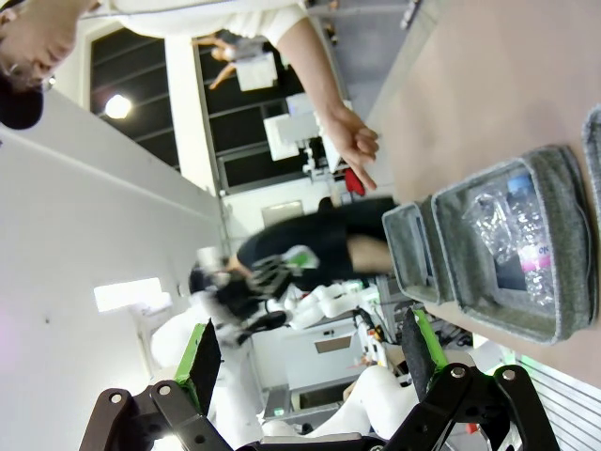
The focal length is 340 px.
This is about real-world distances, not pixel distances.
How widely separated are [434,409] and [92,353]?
2262 millimetres

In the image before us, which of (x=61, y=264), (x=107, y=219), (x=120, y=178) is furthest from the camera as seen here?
(x=120, y=178)

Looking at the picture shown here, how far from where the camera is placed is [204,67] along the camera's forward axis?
5545 millimetres

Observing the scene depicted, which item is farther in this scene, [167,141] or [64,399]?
[167,141]

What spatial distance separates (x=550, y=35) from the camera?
0.859 ft

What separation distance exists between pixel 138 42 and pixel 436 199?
657.0 centimetres

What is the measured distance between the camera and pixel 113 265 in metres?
2.36

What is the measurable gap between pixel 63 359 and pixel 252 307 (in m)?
1.62

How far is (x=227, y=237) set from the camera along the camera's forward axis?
6.00 meters

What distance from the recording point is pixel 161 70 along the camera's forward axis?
5.30 m

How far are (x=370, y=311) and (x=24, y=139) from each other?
8.277ft

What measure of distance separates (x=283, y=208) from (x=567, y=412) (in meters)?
5.69

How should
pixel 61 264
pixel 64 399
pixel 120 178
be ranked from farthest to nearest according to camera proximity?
1. pixel 120 178
2. pixel 61 264
3. pixel 64 399

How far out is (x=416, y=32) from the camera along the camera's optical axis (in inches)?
83.28

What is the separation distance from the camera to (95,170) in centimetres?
235.5

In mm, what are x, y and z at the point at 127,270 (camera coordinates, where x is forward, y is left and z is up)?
(2542, 1366, -276)

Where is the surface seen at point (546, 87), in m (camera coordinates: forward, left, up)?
(0.307, -0.300, 0.178)

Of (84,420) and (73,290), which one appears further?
(73,290)

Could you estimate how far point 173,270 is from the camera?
11.397 ft

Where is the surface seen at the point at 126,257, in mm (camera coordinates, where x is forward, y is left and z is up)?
(2586, 1396, -180)

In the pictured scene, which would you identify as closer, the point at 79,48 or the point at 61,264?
the point at 61,264

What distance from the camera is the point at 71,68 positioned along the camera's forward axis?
398.9 cm

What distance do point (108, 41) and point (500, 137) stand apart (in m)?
7.02
